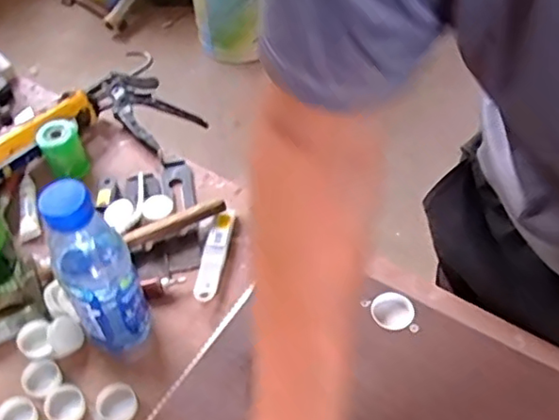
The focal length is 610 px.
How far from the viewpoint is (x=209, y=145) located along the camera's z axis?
1954 mm

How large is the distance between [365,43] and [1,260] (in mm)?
516

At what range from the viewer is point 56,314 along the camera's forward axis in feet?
2.04

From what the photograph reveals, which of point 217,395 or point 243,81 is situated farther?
point 243,81

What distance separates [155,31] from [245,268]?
6.136 feet

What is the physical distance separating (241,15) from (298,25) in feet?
6.39

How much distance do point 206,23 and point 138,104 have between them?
1339mm

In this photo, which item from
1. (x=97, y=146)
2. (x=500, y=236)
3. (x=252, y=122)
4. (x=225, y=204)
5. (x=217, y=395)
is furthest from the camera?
(x=252, y=122)

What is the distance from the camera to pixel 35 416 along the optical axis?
576 millimetres

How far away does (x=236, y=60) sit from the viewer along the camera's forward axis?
2218mm

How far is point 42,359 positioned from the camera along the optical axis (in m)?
0.61

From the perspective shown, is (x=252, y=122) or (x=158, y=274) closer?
(x=158, y=274)

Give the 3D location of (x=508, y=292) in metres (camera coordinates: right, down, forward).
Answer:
(0.224, 0.081, 0.599)

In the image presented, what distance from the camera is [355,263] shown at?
1.427ft

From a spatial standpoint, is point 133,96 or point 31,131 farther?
point 133,96

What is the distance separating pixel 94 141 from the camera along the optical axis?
2.699ft

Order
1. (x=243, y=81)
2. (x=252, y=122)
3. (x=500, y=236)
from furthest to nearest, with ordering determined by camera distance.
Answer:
(x=243, y=81) > (x=252, y=122) > (x=500, y=236)

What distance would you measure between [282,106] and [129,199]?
4.404 feet

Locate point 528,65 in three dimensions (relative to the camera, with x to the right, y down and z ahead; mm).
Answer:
(105, -61, 262)

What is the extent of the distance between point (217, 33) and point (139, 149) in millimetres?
1424

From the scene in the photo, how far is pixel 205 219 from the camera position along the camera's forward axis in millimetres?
717

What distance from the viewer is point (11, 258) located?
2.194 feet

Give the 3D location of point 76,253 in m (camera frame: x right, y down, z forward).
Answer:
(-0.184, 0.040, 0.546)
